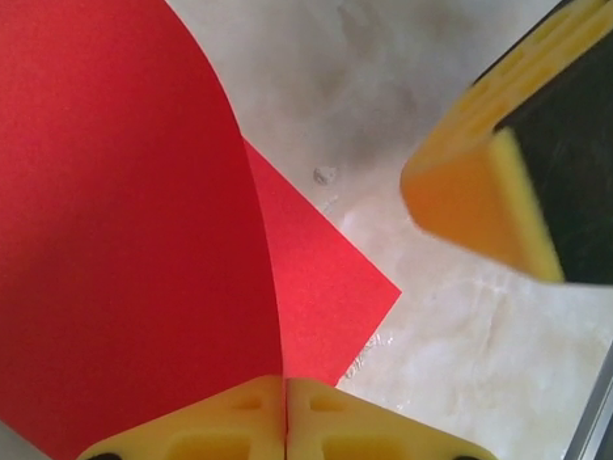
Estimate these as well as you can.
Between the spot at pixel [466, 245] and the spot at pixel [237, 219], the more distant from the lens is the spot at pixel [237, 219].
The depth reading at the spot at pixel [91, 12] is 134 mm.
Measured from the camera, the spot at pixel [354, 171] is 173 mm away.
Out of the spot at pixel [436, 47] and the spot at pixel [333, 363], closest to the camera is the spot at pixel [333, 363].
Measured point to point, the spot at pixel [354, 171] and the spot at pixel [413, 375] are 71 mm apart.
